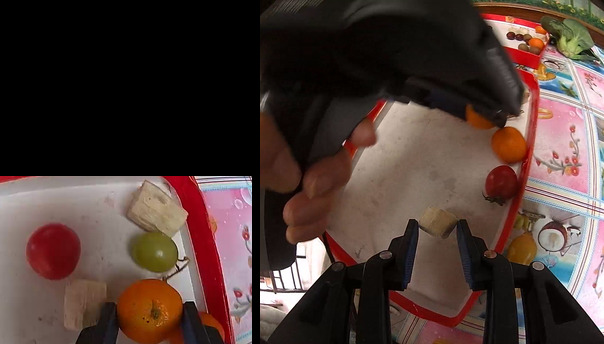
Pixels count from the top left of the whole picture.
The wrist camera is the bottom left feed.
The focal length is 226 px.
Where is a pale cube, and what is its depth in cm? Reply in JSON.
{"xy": [83, 303], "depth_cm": 11.8}
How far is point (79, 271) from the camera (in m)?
0.140
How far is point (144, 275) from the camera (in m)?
0.152
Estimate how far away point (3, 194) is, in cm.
13.3
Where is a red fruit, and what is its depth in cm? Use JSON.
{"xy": [53, 251], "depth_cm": 11.2}
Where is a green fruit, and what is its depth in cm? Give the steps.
Position in the image: (155, 251)
Edges: (153, 232), (153, 272)
Apparent span = 272 − 232 = 40 px
Real span ≈ 2.5 cm
Distance = focal length × real span ÷ apparent span = 226 × 2.5 ÷ 40 = 14.1 cm
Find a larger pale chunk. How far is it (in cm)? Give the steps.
Position in the image: (156, 209)
Edges: (134, 195), (179, 228)
Apparent span = √((179 − 134)² + (228 − 195)²) = 56 px
Real span ≈ 3.6 cm
Distance = focal length × real span ÷ apparent span = 226 × 3.6 ÷ 56 = 14.5 cm
